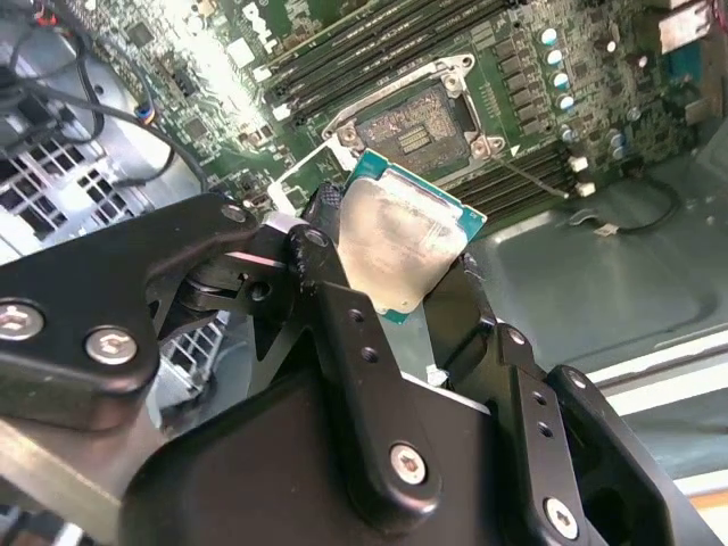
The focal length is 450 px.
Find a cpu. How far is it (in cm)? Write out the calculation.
Pixel: (398, 241)
Endpoints: (341, 209), (445, 272)
Span in pixels = √((445 - 341)² + (272 - 209)²) = 122 px
True span ≈ 4.0 cm
Distance from the camera = focal length · true span / span in pixels = 450 · 4.0 / 122 = 14.8 cm
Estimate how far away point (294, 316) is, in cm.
9.7
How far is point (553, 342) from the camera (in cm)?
23.7
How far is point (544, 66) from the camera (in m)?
0.264
